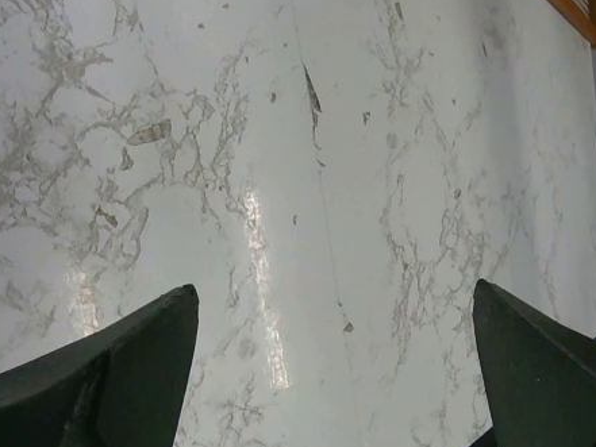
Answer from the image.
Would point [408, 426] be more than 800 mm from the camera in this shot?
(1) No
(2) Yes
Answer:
1
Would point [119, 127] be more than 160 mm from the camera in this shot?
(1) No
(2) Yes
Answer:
2
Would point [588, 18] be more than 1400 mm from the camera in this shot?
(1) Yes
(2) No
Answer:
2
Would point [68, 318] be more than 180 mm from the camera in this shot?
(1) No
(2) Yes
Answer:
2
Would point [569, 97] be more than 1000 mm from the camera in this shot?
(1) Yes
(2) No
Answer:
2
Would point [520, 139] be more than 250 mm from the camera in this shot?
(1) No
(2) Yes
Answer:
2
